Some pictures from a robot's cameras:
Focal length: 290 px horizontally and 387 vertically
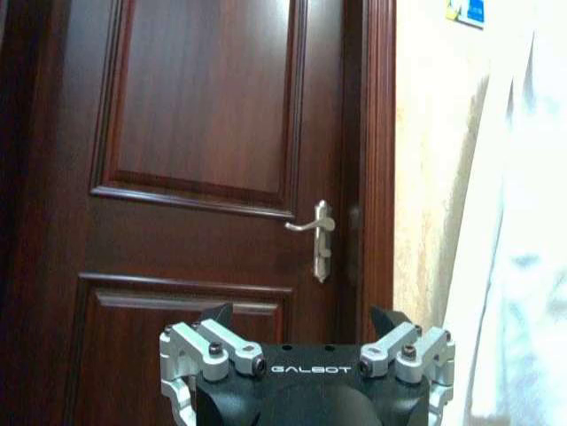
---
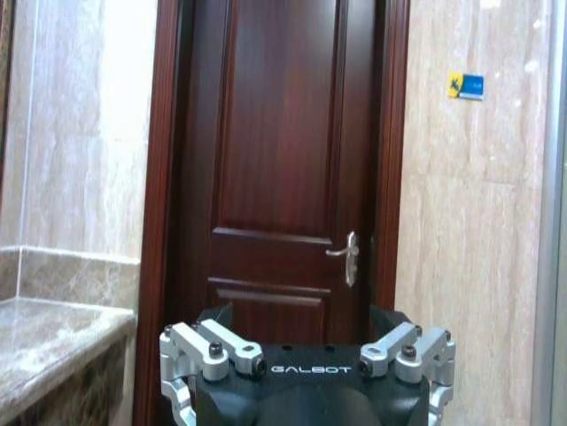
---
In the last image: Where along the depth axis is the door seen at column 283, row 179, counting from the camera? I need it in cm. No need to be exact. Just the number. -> 105
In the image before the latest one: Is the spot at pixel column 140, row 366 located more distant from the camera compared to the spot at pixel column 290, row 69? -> no
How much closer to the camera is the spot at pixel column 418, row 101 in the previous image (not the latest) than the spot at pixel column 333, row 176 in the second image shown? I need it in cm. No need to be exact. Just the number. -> 36
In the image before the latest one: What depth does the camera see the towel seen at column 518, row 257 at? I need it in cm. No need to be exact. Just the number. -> 73
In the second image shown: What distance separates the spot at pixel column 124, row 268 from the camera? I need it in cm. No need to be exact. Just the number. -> 90
